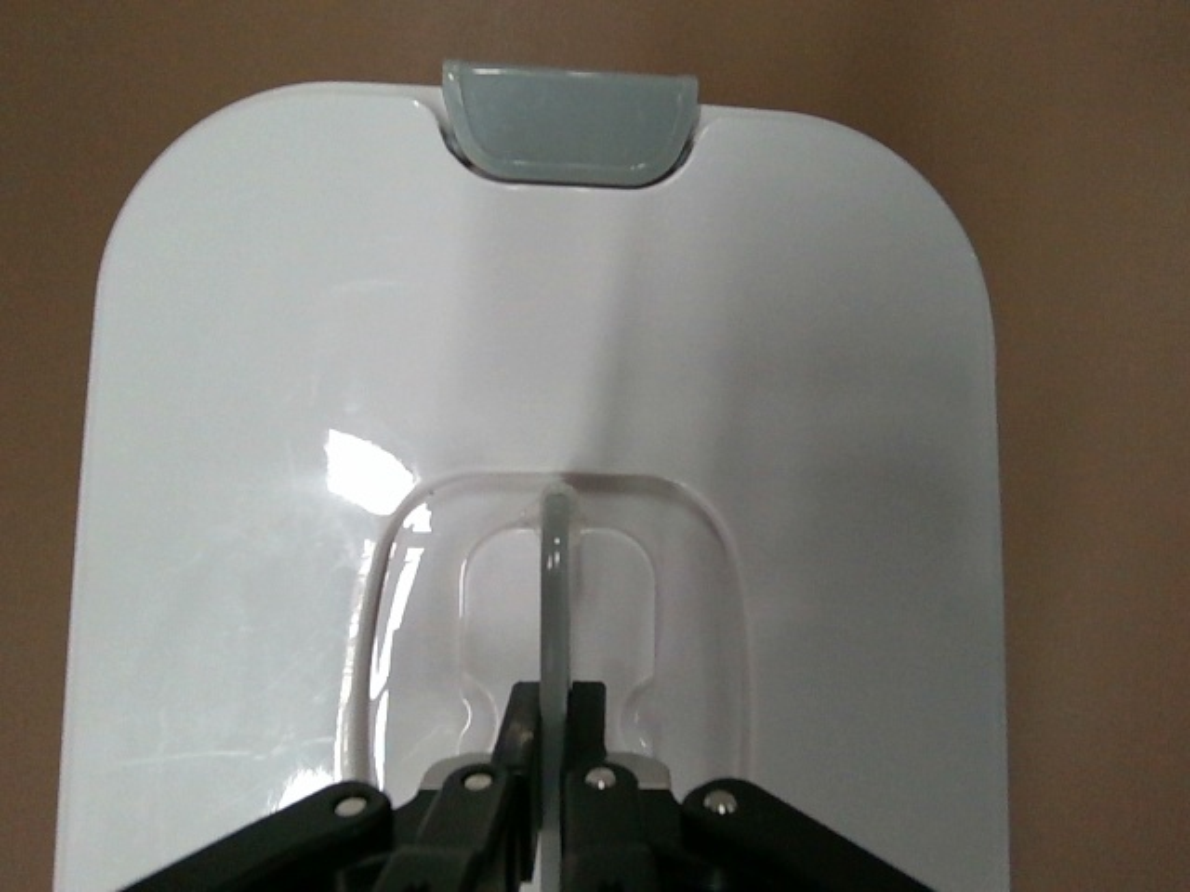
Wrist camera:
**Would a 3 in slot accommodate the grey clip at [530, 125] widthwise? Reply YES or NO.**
YES

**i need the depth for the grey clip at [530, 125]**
The grey clip at [530, 125] sits 0.196 m from the camera.

